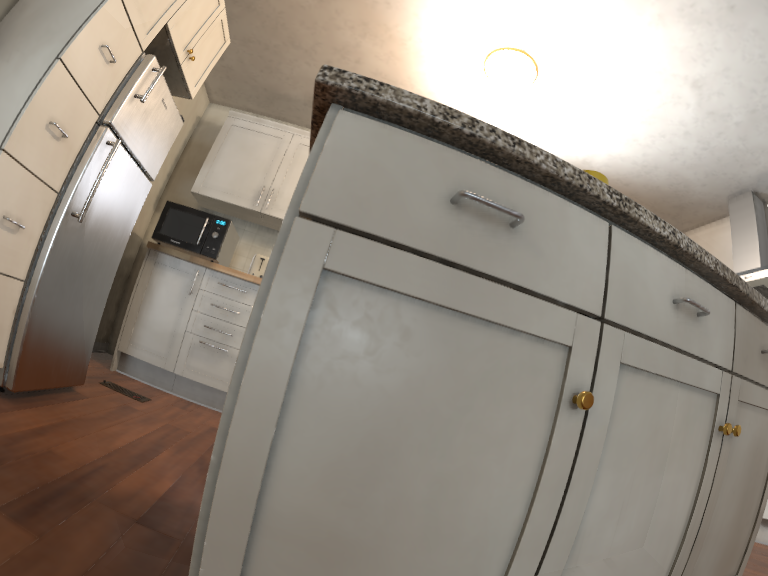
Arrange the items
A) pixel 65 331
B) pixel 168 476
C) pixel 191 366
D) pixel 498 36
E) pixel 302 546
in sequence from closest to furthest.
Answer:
1. pixel 302 546
2. pixel 168 476
3. pixel 65 331
4. pixel 498 36
5. pixel 191 366

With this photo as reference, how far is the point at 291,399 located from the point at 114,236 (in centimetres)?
151.5

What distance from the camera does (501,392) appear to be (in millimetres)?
461

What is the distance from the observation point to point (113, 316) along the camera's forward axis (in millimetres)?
2589

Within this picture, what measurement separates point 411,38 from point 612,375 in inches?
87.52

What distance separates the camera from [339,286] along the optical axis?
1.448 ft

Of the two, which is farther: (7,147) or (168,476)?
(168,476)

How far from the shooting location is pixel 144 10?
100.3 cm

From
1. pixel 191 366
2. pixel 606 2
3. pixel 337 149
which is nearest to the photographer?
pixel 337 149

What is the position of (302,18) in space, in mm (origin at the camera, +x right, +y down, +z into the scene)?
(-516, -1705, 1973)

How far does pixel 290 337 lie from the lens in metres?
0.412

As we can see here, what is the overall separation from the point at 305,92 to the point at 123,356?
7.838 ft

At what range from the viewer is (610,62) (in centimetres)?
164.5

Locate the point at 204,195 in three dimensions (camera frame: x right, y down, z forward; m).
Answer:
(-1.361, -0.701, 2.634)

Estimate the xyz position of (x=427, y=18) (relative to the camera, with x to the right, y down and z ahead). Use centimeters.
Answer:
(24.7, -153.2, 179.9)

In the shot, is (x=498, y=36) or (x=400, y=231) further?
(x=498, y=36)

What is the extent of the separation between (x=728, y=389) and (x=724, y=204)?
2.853m

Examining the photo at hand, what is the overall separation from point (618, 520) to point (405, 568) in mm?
368

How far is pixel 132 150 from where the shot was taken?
1.313 m

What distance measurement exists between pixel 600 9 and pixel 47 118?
2.384 metres

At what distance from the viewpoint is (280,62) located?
242.9 cm

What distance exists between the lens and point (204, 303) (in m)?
2.282

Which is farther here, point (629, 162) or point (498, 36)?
point (629, 162)
